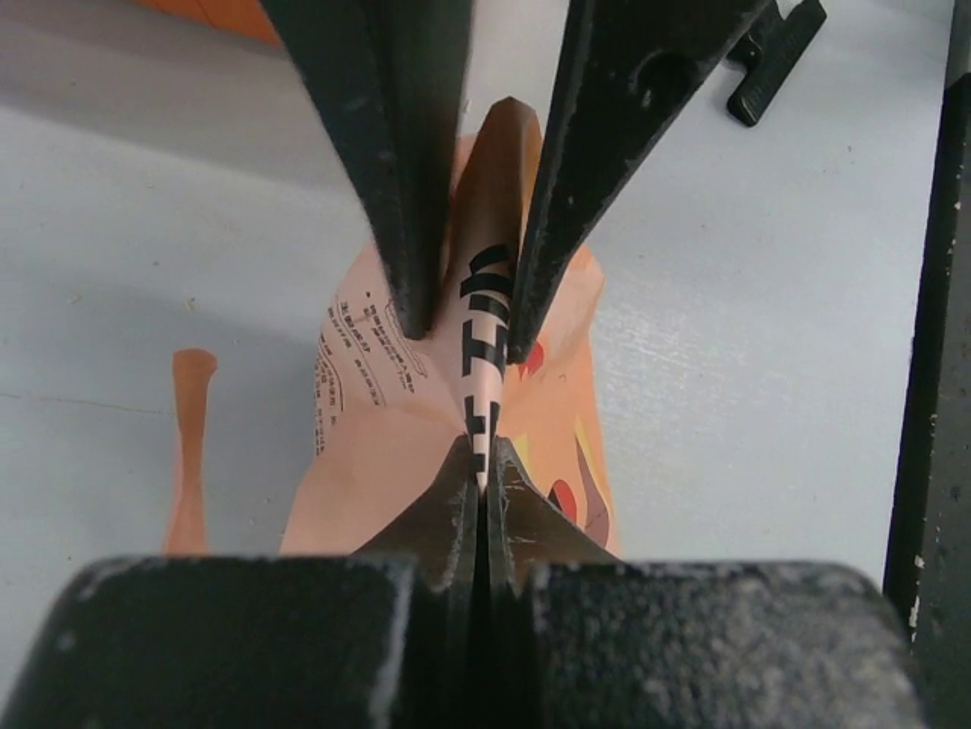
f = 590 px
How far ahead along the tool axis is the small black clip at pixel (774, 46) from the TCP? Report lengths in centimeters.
28.9 cm.

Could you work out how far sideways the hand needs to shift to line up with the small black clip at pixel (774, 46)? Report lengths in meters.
0.168 m to the right.

